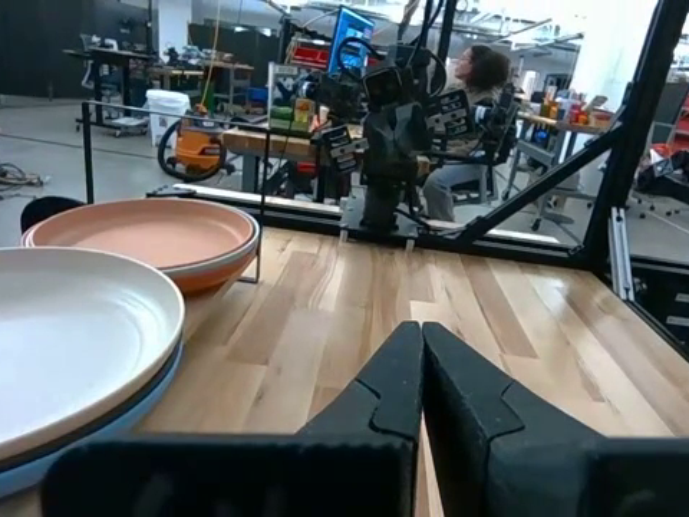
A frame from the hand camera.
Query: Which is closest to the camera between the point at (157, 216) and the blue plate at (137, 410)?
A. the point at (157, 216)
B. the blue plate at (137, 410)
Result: B
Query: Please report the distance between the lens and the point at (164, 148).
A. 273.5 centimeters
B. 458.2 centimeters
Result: B
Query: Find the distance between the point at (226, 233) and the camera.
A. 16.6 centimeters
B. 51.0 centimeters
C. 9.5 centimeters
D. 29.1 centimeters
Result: B
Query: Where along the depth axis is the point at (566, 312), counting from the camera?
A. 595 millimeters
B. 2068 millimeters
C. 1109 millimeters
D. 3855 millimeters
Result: A
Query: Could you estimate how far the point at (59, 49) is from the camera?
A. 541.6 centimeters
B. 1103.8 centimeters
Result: A
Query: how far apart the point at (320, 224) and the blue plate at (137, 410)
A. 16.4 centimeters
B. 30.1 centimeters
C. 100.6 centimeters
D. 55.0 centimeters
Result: D
